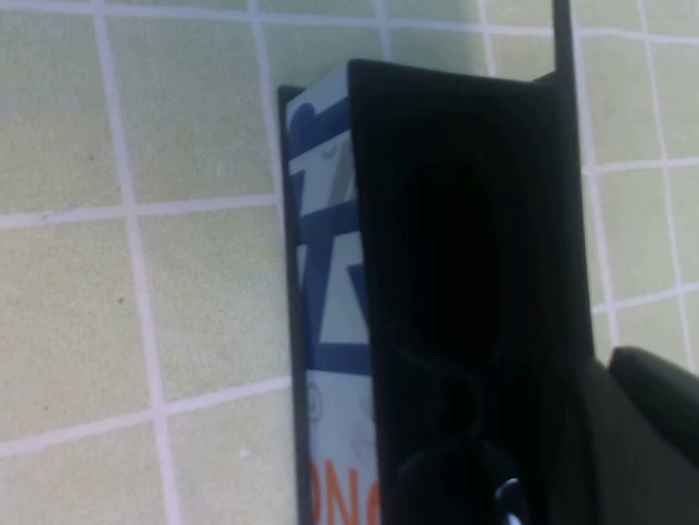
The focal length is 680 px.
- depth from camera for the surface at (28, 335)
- 15.4 cm.
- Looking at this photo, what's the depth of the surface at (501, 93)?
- 17.7 cm.
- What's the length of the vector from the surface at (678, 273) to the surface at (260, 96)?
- 16.5 cm.
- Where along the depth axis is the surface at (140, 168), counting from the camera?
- 16.9 cm.
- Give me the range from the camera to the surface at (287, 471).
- 18.0 cm.
